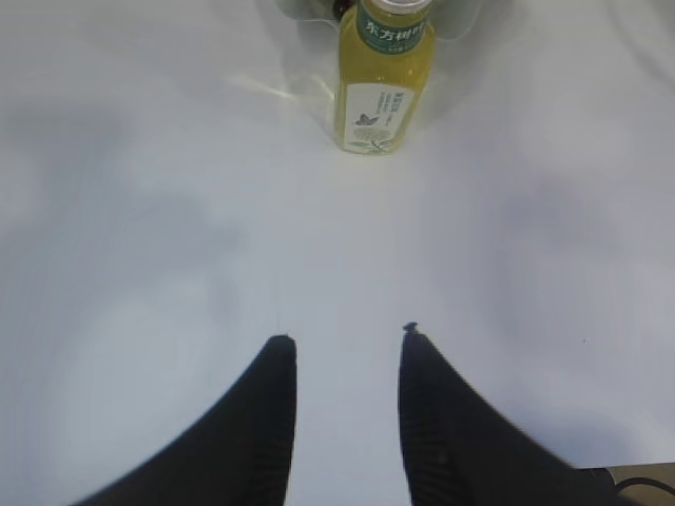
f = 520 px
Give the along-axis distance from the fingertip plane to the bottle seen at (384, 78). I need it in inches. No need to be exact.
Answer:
9 in
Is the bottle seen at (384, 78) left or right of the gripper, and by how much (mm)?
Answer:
Right by 25 mm
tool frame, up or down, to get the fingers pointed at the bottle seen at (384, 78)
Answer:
Up
